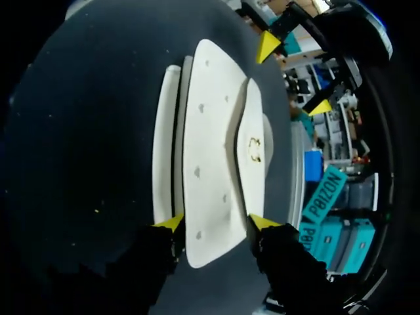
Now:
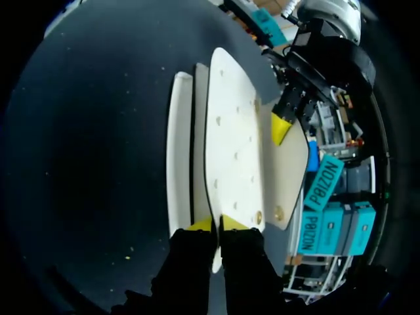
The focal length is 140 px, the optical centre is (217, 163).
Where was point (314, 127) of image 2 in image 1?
[322, 141]
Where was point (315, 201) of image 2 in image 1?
[315, 212]
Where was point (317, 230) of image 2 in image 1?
[314, 243]
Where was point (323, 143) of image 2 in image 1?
[330, 158]
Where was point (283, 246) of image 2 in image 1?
hidden
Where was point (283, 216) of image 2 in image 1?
moved
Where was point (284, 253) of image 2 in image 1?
hidden
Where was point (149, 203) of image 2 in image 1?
[130, 160]
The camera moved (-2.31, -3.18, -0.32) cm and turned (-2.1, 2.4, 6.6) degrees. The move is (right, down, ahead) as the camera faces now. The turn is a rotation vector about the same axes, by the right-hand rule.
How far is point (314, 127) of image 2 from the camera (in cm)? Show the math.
Same point in image 1: (322, 141)
Lens distortion: too large to triangulate
Estimated depth ~ 208.5 cm
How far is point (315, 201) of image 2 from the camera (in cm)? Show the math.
Same point in image 1: (315, 212)
Lens distortion: too large to triangulate
Estimated depth ~ 68.9 cm
